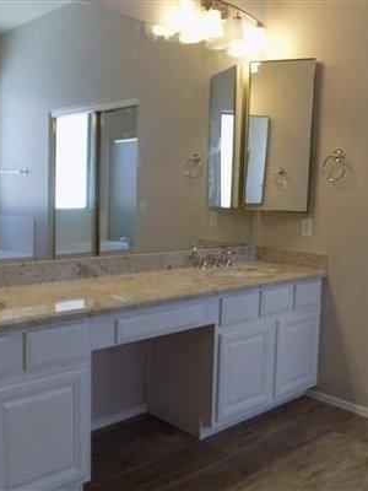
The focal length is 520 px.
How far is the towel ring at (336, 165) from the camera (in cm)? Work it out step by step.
Endpoints: (335, 148), (335, 183)
Physical span: about 20.7 cm
Span in pixels = 183 - 148 = 35 px
Distance from the camera = focal length * physical span / span in pixels = 520 * 20.7 / 35 = 307.5 cm
